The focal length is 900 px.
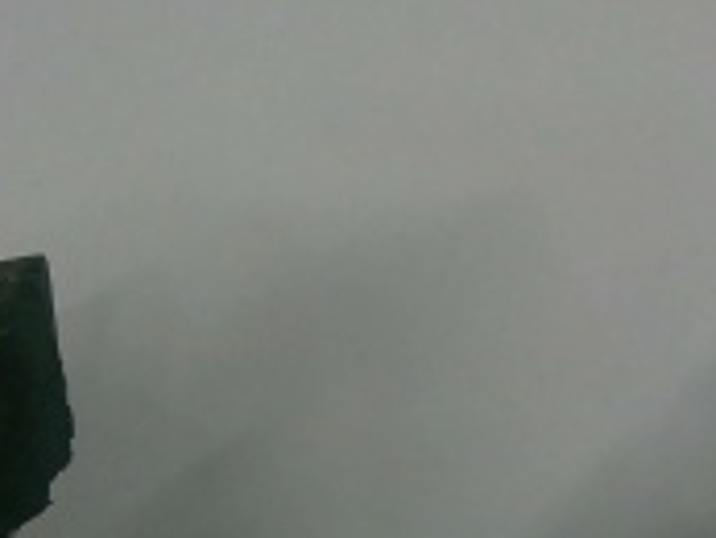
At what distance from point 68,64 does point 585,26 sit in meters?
0.09

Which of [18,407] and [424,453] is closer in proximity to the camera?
[18,407]

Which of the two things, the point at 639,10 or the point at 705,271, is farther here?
the point at 639,10

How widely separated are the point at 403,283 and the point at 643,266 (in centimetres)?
3.8

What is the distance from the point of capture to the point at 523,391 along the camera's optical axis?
125mm

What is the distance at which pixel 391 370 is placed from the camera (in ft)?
0.41

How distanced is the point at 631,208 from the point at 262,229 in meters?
0.06

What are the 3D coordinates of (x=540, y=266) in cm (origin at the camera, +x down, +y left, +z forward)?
(0.0, -2.8, 13.5)

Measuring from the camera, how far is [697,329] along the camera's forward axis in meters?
0.13

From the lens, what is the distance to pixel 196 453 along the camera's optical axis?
0.383 ft

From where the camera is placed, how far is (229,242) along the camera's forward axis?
0.438 feet

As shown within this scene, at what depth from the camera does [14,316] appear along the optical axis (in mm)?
82

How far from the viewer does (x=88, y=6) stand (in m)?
0.16

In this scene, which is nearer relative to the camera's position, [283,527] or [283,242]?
[283,527]

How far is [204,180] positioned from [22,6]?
0.156ft

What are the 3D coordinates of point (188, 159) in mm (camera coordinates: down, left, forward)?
(-17, 26, 141)

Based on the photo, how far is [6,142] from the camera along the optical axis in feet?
0.46

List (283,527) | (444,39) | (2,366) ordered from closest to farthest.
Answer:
(2,366), (283,527), (444,39)

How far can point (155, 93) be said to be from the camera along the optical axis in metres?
0.15

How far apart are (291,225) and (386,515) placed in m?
0.04

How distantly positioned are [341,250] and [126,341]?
3.3 centimetres

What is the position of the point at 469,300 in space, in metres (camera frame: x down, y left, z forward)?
(0.005, -0.017, 0.131)

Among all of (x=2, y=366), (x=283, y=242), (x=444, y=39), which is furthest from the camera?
(x=444, y=39)
